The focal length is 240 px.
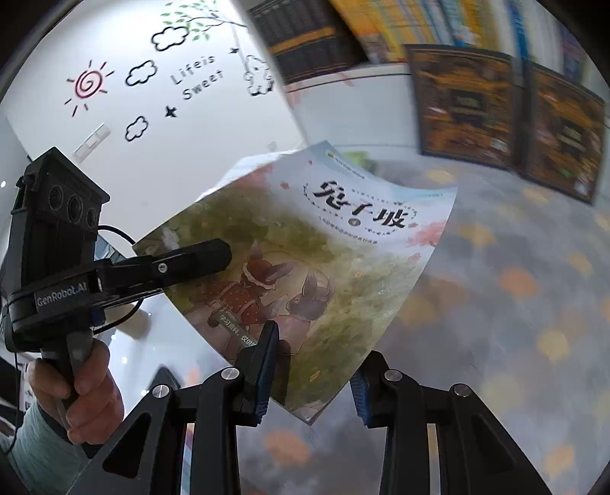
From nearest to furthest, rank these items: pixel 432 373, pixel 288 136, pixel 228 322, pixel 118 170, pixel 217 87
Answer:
pixel 228 322
pixel 432 373
pixel 118 170
pixel 217 87
pixel 288 136

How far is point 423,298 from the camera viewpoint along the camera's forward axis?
0.234 metres

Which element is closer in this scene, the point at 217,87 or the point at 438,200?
the point at 438,200

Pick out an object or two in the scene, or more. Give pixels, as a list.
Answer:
- book (324, 248)
- pale sleeve (34, 446)
- table (515, 305)
- sun (88, 82)

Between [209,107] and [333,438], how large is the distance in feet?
5.905

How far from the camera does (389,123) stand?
390 mm

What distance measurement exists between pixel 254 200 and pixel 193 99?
1610 millimetres

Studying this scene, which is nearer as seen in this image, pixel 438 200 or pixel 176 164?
pixel 438 200

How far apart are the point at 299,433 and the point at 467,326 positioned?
0.671ft

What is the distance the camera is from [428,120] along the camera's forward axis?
0.315 m

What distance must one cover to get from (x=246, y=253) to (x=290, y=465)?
0.216m

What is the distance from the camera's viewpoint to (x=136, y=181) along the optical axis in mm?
1037

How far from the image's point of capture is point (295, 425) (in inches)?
8.13

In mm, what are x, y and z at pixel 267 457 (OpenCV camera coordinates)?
(-43, 201, 191)

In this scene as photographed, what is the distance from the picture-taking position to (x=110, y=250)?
43.60 inches

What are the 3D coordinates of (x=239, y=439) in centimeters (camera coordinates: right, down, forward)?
(-7.8, 19.6, 21.2)

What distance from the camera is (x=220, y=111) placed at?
1.311 m

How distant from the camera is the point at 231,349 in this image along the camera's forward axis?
0.366 feet
